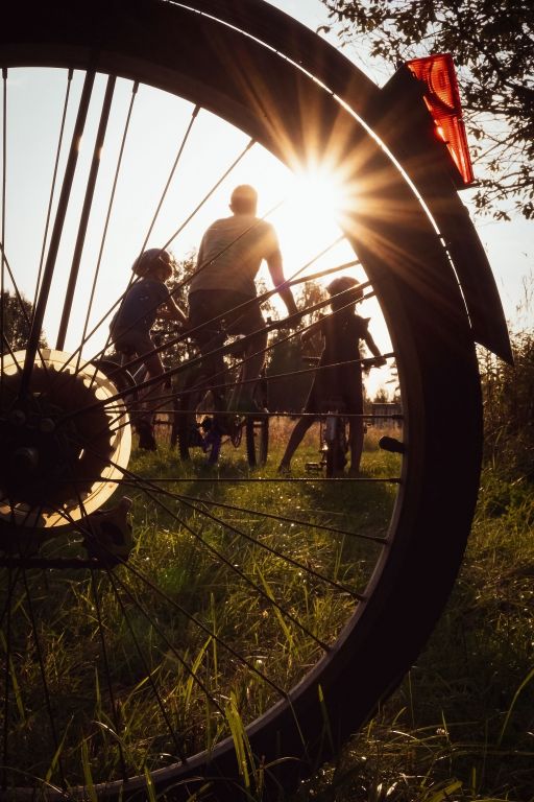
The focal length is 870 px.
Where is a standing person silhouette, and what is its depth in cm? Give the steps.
Position in the image: (237, 288)
Endpoints: (235, 409), (239, 186)
Apparent span = √((239 - 235)² + (409 - 186)²) = 223 px
Actual span ≈ 119.9 cm
Distance from the camera = focal length · actual span / apparent span = 870 · 119.9 / 223 = 467.8 cm
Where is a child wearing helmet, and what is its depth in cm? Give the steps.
Position in the image: (141, 325)
Endpoints: (141, 446), (151, 248)
Apparent span = √((151 - 141)² + (446 - 248)²) = 198 px
Actual span ≈ 108.5 cm
Distance from the camera = focal length · actual span / apparent span = 870 · 108.5 / 198 = 476.7 cm
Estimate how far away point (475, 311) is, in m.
2.112
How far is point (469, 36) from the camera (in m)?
5.205
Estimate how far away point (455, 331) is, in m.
2.095
